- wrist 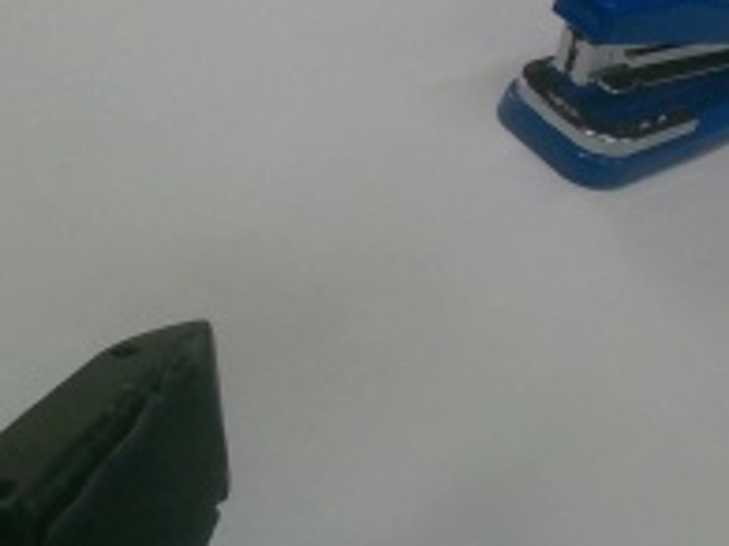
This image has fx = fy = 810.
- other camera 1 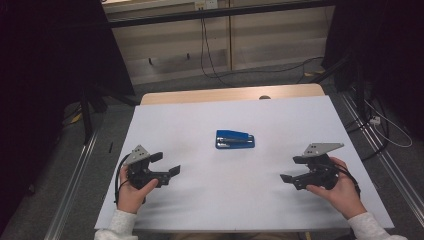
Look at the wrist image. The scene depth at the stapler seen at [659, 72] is 267 millimetres.
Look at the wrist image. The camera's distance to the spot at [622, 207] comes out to 256 millimetres.
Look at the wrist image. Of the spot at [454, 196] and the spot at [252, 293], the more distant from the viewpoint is the spot at [454, 196].
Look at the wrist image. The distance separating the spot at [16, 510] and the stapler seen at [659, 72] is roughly 254 millimetres.
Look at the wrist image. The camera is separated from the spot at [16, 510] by 64 millimetres.
